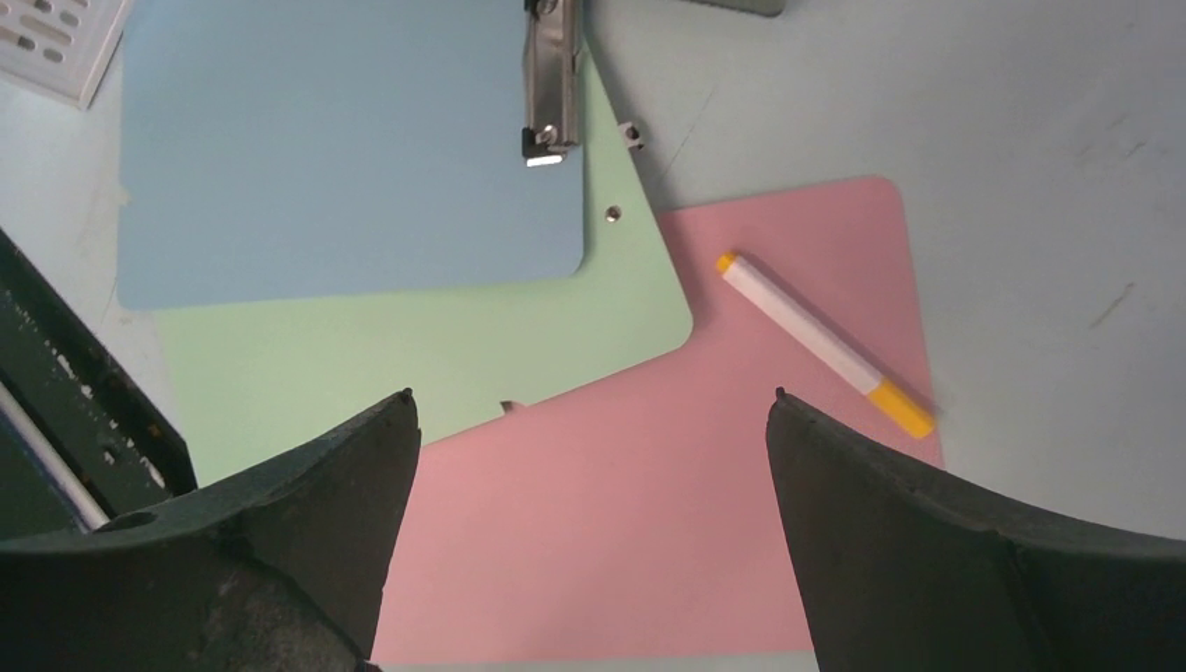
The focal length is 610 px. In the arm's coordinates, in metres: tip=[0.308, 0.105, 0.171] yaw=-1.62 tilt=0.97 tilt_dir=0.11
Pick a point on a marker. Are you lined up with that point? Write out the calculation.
Marker: at (743, 276)
Spot straight below the gripper: (662, 387)
Error right in the image ≈ 0.040 m
Error up in the image ≈ 0.053 m
Image right, in the arm's axes = (cos(yaw), sin(yaw)) = (cos(-1.62), sin(-1.62)) = (-0.049, -0.999)
Image up, in the arm's axes = (-sin(yaw), cos(yaw)) = (0.999, -0.049)
Move = error right × image right + error up × image up = 0.040 × (-0.049, -0.999) + 0.053 × (0.999, -0.049) = (0.051, -0.043) m
New position = tip + move = (0.308, 0.105) + (0.051, -0.043) = (0.359, 0.062) m
Distance to move = √(0.051² + (-0.043)²) = 0.067 m
Lined up (within 0.02 m)? 0.067 ≥ 0.02, so no
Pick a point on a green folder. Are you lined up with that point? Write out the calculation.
Green folder: at (281, 364)
Spot straight below the gripper: (662, 387)
Error right in the image ≈ -0.219 m
Error up in the image ≈ 0.011 m
Image right, in the arm's axes = (cos(yaw), sin(yaw)) = (cos(-1.62), sin(-1.62)) = (-0.049, -0.999)
Image up, in the arm's axes = (-sin(yaw), cos(yaw)) = (0.999, -0.049)
Move = error right × image right + error up × image up = -0.219 × (-0.049, -0.999) + 0.011 × (0.999, -0.049) = (0.022, 0.218) m
New position = tip + move = (0.308, 0.105) + (0.022, 0.218) = (0.330, 0.323) m
Distance to move = √(0.022² + 0.218²) = 0.219 m
Lined up (within 0.02 m)? 0.219 ≥ 0.02, so no
